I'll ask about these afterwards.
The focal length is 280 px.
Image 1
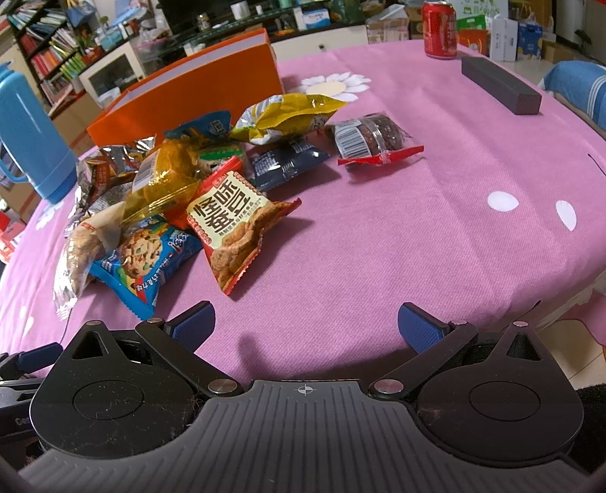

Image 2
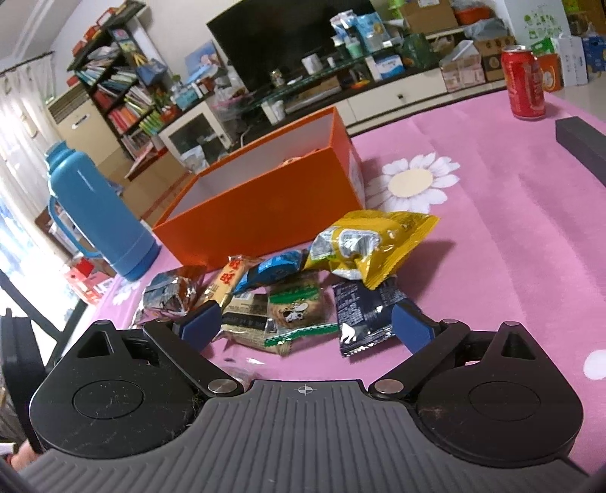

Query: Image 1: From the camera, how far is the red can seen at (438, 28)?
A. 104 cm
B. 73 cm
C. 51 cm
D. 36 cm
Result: D.
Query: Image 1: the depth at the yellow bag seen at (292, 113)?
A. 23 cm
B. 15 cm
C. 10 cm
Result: A.
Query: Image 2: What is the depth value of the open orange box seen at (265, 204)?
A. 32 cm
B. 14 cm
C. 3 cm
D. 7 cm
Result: A.
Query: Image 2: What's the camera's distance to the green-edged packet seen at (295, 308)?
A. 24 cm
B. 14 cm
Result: A.
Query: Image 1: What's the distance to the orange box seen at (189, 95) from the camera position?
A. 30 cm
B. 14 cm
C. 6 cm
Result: A.
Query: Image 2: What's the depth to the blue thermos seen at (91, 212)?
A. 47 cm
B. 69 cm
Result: A.
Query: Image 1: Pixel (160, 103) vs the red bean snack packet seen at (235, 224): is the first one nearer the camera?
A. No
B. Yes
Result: A.
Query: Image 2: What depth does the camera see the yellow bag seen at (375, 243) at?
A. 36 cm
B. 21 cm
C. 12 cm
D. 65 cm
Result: B.
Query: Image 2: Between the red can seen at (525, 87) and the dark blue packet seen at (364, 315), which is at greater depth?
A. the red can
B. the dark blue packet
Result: A.
